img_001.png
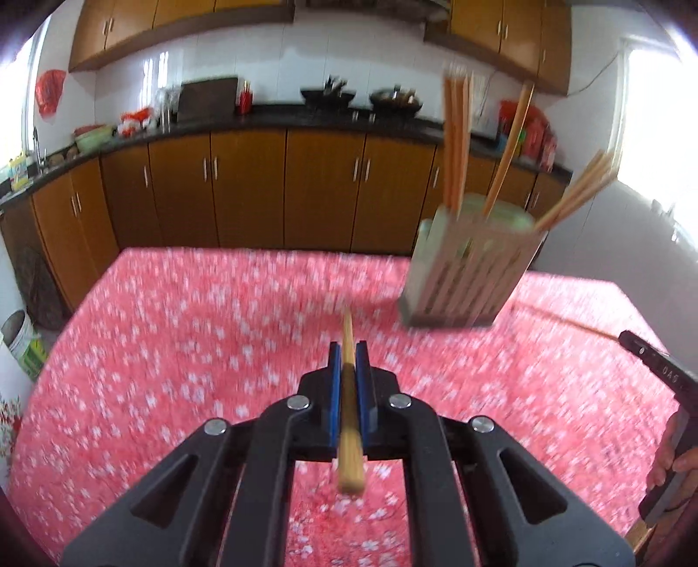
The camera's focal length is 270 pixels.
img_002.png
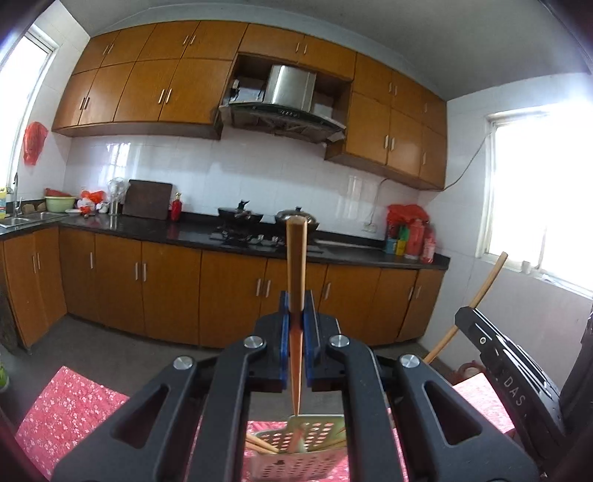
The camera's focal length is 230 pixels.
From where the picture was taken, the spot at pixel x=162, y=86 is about 112 centimeters away.
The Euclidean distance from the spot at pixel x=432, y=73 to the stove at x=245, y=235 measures 227 centimeters.
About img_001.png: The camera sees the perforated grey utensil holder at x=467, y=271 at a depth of 26 centimeters.
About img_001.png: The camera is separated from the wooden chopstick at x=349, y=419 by 8 centimeters.
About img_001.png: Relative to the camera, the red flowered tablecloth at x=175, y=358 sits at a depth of 22 centimeters.
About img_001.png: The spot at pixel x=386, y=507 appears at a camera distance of 15 centimeters.
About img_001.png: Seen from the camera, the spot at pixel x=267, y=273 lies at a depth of 35 centimeters.
